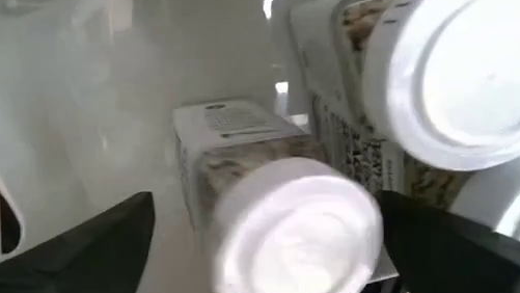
Robot, how far are your fingertips from the white-lidded spice jar seen at (299, 240)? Round it.
Answer: 3 cm
